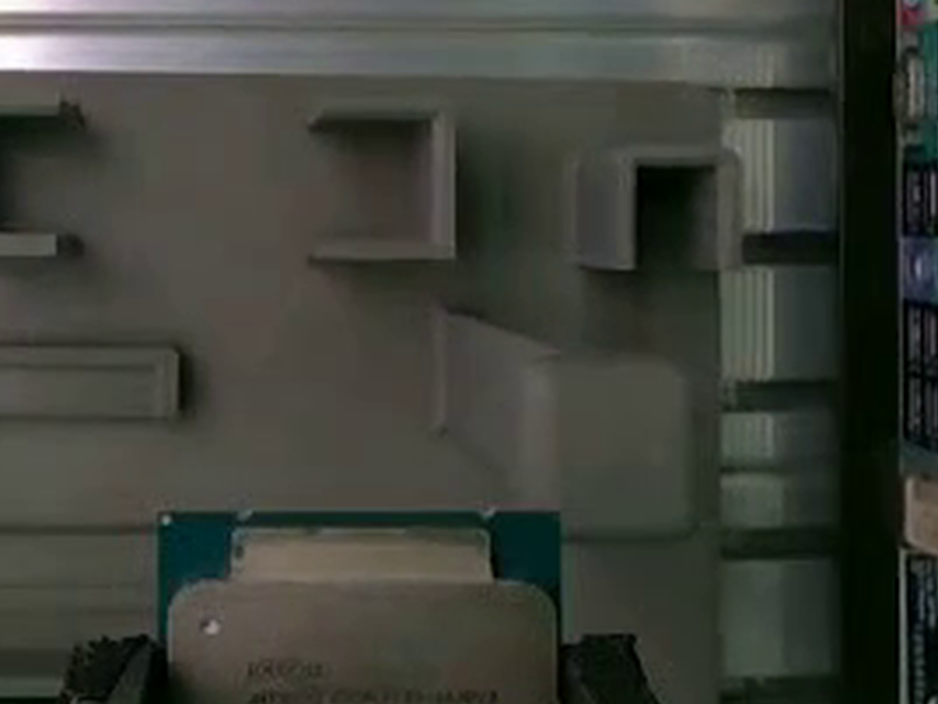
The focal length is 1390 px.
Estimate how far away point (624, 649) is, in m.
0.15
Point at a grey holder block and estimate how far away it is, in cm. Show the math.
Pixel: (642, 201)
Edges: (568, 210), (735, 204)
Span in pixels = √((735 - 568)² + (210 - 204)²) = 167 px
Physical span ≈ 4.4 cm
Depth = focal length · physical span / span in pixels = 1390 · 4.4 / 167 = 36.6 cm
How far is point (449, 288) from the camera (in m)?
0.36
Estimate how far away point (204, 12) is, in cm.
37.3
